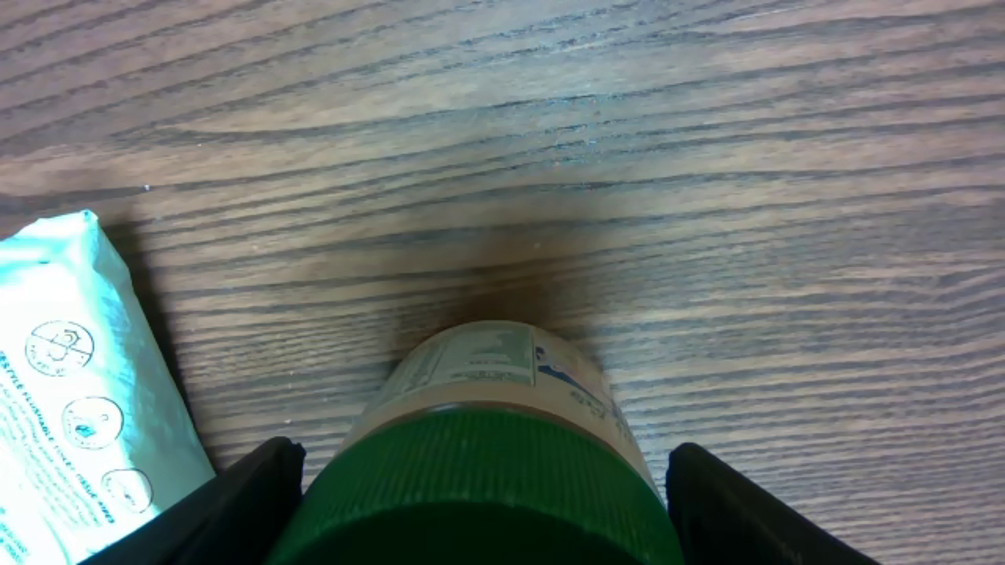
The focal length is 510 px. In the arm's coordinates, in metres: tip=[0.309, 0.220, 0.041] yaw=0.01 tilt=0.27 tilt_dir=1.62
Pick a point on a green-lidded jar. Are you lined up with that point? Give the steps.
Green-lidded jar: at (487, 471)
Where the gripper would land: (500, 376)
Offset right in the picture ≈ -0.001 m
Offset up in the picture ≈ 0.015 m (measured parallel to the ground, though from here the point appears below the landing spot)
Picture right, in the arm's axes = (cos(yaw), sin(yaw)) = (cos(0.01), sin(0.01)) = (1.000, 0.010)
Picture up, in the arm's axes = (-sin(yaw), cos(yaw)) = (-0.010, 1.000)
Move = offset right × picture right + offset up × picture up = -0.001 × (1.000, 0.010) + 0.015 × (-0.010, 1.000) = (-0.001, 0.015) m
Target = tip + move = (0.309, 0.220) + (-0.001, 0.015) = (0.308, 0.235) m
Length of the move = √((-0.001)² + 0.015²) = 0.015 m
Lined up (within 0.02 m)? 0.015 < 0.02, so yes
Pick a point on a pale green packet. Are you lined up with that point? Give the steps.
Pale green packet: at (102, 455)
Where the gripper would land: (500, 376)
Offset right in the picture ≈ -0.095 m
Offset up in the picture ≈ -0.012 m
Picture right, in the arm's axes = (cos(yaw), sin(yaw)) = (cos(0.01), sin(0.01)) = (1.000, 0.010)
Picture up, in the arm's axes = (-sin(yaw), cos(yaw)) = (-0.010, 1.000)
Move = offset right × picture right + offset up × picture up = -0.095 × (1.000, 0.010) + (-0.012) × (-0.010, 1.000) = (-0.095, -0.013) m
Target = tip + move = (0.309, 0.220) + (-0.095, -0.013) = (0.214, 0.207) m
Length of the move = √((-0.095)² + (-0.013)²) = 0.096 m
Lined up (within 0.02 m)? 0.096 ≥ 0.02, so no
